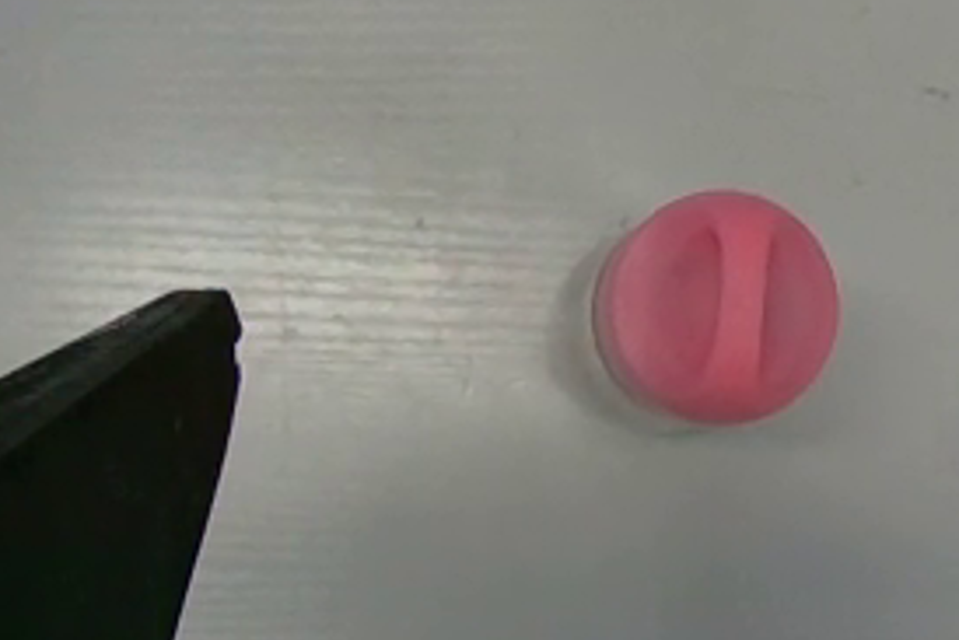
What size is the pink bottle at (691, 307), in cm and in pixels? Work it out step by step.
True size ≈ 4.3 cm
Edges: (593, 307), (838, 307)
Apparent size = 838 - 593 = 245 px
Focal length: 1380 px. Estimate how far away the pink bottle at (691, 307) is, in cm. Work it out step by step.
Depth = focal length · true size / apparent size = 1380 · 4.3 / 245 = 24.2 cm
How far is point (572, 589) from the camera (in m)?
0.349
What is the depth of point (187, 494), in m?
0.137
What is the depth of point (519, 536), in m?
0.349
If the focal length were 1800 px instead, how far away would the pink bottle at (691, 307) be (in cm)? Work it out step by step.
Depth = focal length · true size / apparent size = 1800 · 4.3 / 245 = 31.6 cm
